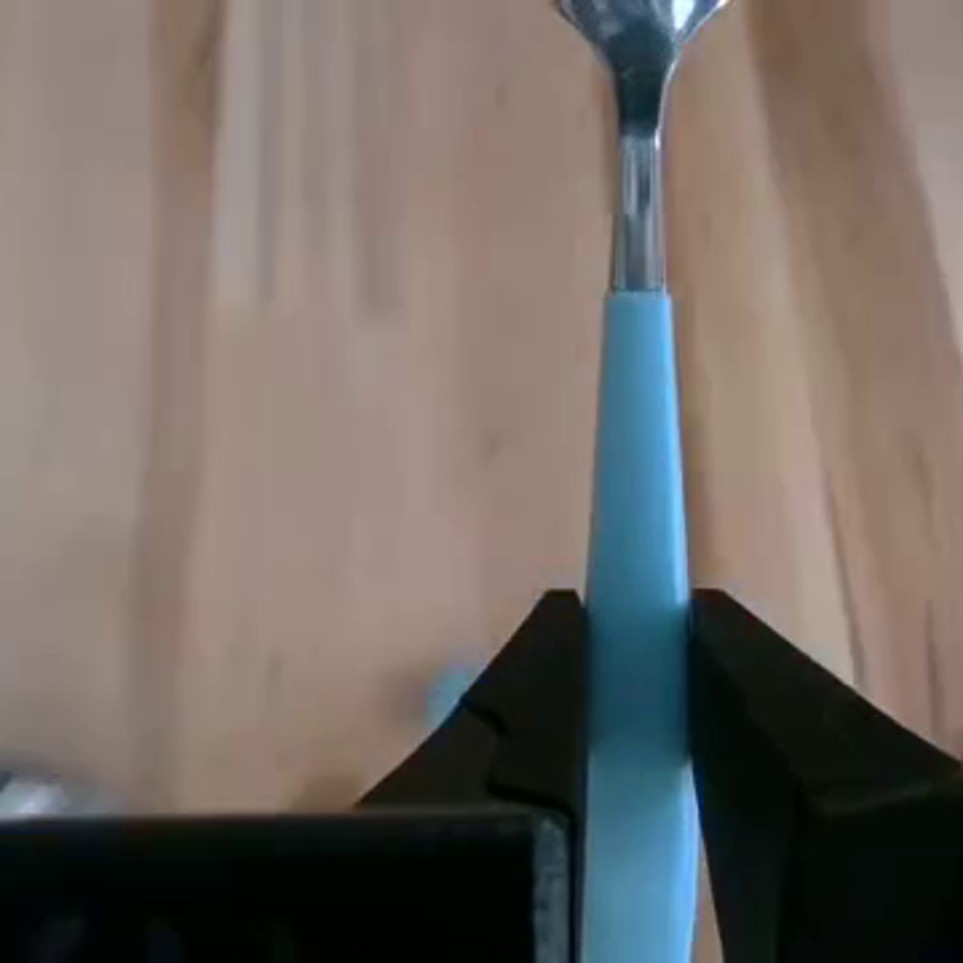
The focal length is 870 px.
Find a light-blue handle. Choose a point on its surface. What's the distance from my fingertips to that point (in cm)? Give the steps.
Where the fingertips would meet: at (632, 631), depth: about 10.9 cm
Light-blue handle: at (643, 817), depth: about 8.8 cm
Forward = object depth - fingertip depth = 8.8 - 10.9 = -2.1 cm
Right of the fingertips: about -0.1 cm
Down from the fingertips: about 1.5 cm
Distance = sqrt(forward^2 + right^2 + down^2) = sqrt((-2.1)^2 + (-0.1)^2 + 1.5^2) = 2.6 cm
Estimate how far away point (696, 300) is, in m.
0.200
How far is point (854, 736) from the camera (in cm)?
6.8
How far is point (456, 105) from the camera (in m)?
0.201
